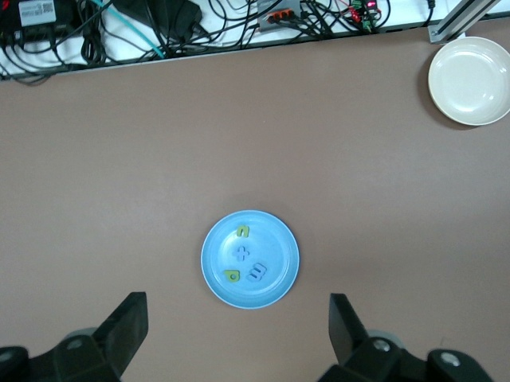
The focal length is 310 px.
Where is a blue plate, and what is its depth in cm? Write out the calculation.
Position in the image: (250, 252)
Opposite edges: (250, 210), (250, 308)
Apparent span = 308 − 210 = 98 px
True span ≈ 20.0 cm
Distance from the camera = focal length × true span ÷ apparent span = 310 × 20.0 ÷ 98 = 63.3 cm
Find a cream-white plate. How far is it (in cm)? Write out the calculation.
Position in the image: (470, 69)
Opposite edges: (468, 37), (468, 124)
Apparent span = 124 − 37 = 87 px
True span ≈ 19.8 cm
Distance from the camera = focal length × true span ÷ apparent span = 310 × 19.8 ÷ 87 = 70.6 cm
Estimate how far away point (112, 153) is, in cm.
66.4
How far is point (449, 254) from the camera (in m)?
0.659
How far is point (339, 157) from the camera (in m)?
0.673
